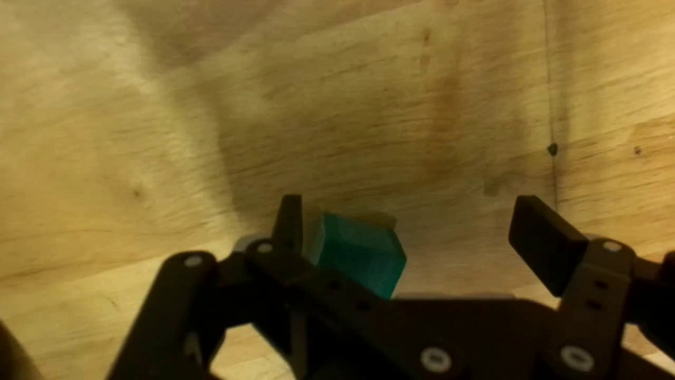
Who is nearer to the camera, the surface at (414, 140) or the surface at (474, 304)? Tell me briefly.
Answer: The closer one is the surface at (474, 304).
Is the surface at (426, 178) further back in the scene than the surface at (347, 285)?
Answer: Yes
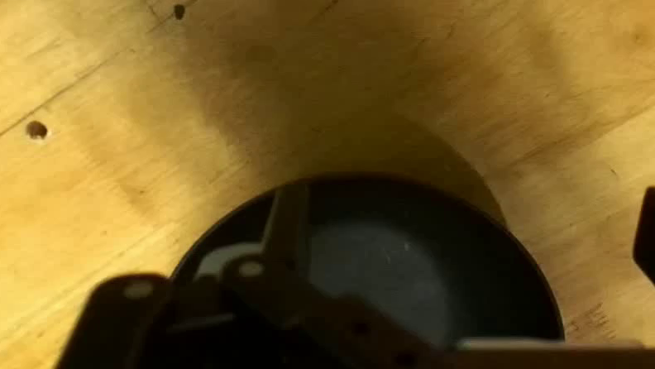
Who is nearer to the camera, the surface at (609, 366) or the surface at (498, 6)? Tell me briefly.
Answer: The closer one is the surface at (609, 366).
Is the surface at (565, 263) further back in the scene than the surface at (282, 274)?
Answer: Yes
